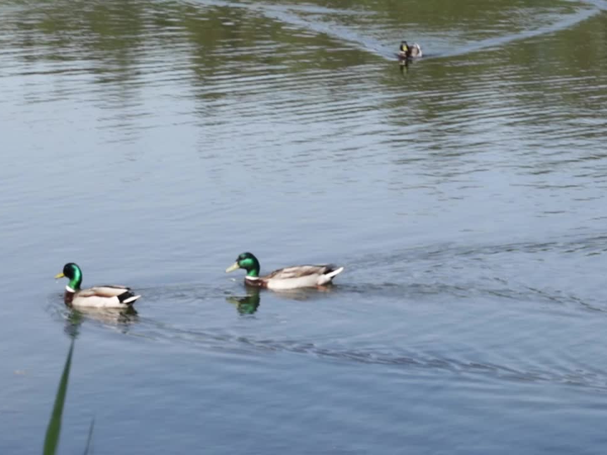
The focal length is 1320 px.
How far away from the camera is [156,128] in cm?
3892

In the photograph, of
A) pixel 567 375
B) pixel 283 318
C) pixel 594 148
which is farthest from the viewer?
pixel 594 148

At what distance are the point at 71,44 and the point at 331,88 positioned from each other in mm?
15658

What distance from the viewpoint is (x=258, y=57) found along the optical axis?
52450mm

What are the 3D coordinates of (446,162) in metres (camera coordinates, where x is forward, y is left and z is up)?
(33.77, -3.64, 1.65)

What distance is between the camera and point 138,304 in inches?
902

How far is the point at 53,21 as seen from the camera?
62.5 metres

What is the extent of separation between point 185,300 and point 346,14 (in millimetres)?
41202

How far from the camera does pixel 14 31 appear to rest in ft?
195

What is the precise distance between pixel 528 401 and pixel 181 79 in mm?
31134

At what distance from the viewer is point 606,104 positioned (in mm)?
41532

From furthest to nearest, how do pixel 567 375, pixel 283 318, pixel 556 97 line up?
pixel 556 97 > pixel 283 318 > pixel 567 375

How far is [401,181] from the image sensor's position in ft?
104

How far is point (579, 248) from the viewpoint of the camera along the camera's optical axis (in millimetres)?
25054

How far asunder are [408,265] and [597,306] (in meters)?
3.98

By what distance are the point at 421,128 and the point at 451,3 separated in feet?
95.4

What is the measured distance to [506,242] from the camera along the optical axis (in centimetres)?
2572

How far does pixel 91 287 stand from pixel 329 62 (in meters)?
28.5

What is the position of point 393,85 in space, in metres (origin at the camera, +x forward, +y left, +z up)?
(46.04, -3.13, 4.93)

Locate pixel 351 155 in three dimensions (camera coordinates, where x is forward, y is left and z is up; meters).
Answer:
(34.80, -1.27, 1.90)

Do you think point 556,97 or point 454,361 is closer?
point 454,361

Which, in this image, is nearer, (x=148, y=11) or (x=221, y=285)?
(x=221, y=285)

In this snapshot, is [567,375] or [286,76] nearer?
[567,375]
